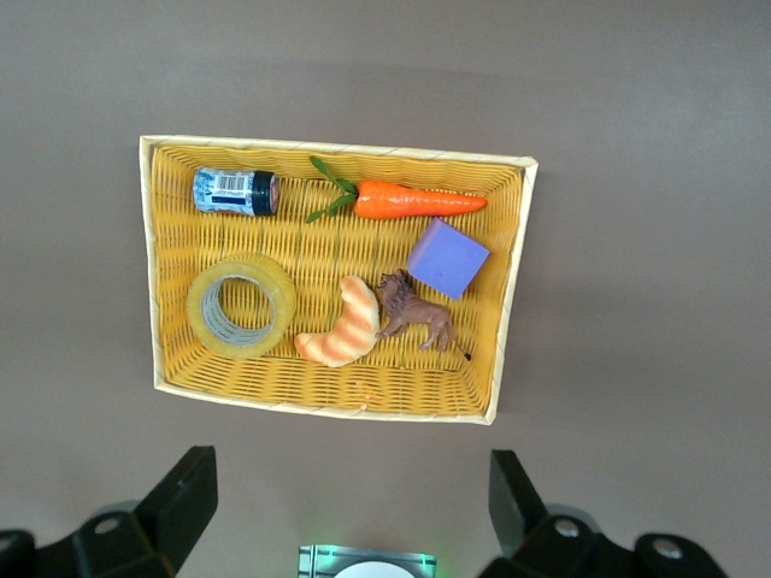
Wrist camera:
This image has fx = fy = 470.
(1) Suppose the picture is shown in a mirror. Does the tape then appear on the left?
A: no
B: yes
Solution: A: no
(2) A snug case is made for the yellow basket seen at (400, 382) and another for the tape. Which case should the gripper reach for to store the tape, the smaller box or the bigger box?
A: the bigger box
B: the smaller box
Solution: B: the smaller box
(3) With the camera turning leftward, would whatever is at the centre of the current view leave the shot earlier or later than the tape?
A: later
B: earlier
Solution: B: earlier
(4) Were the photo printed and hung upside down on a wall, which of the plastic carrot or the tape would be seen nearer the ceiling?
A: the plastic carrot
B: the tape
Solution: B: the tape
(5) Measuring distance in pixels from the image's bottom edge, which of the toy croissant or the plastic carrot is farther?
A: the toy croissant
B: the plastic carrot
Solution: B: the plastic carrot
